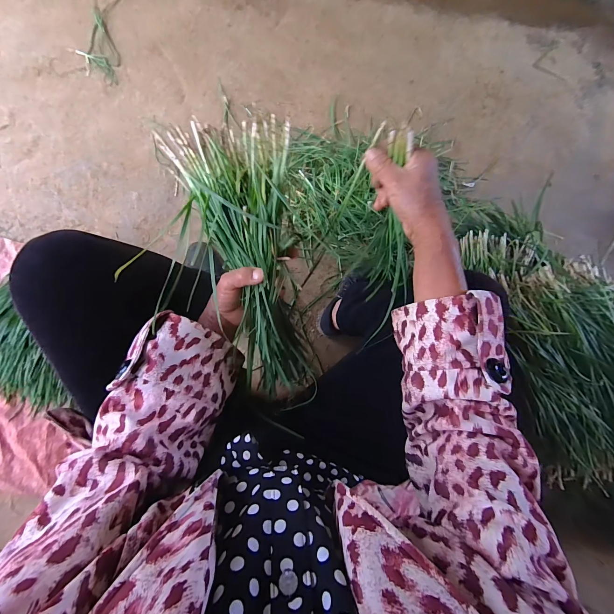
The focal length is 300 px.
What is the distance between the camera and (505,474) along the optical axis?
265 mm

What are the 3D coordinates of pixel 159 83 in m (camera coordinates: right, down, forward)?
(-0.396, -0.602, 0.801)

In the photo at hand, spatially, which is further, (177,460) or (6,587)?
(177,460)

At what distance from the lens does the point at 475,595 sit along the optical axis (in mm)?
191

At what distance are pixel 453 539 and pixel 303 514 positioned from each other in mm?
119

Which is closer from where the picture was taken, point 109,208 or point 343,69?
point 109,208

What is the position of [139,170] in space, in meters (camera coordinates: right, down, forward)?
(-0.449, -0.368, 0.798)

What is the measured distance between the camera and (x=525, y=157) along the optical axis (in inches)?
37.03

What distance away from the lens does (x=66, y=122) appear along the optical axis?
76.5 cm

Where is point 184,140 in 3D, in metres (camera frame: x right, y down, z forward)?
(-0.151, -0.206, 0.368)

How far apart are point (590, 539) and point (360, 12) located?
1408 mm

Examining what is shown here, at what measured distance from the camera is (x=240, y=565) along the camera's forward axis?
8.06 inches

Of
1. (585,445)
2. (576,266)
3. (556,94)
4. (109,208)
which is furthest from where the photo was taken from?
(556,94)

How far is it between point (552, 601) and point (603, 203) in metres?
1.260

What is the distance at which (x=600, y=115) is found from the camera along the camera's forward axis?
0.951m

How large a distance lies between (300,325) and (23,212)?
30.02 inches

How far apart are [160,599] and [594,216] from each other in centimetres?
141.1

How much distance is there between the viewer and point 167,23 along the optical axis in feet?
2.639

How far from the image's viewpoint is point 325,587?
0.656ft

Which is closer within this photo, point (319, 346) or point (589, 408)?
point (589, 408)

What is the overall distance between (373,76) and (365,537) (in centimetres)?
109.3

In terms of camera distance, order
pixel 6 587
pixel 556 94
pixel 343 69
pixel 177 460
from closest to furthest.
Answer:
pixel 6 587
pixel 177 460
pixel 343 69
pixel 556 94

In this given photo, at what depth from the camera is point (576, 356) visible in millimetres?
562
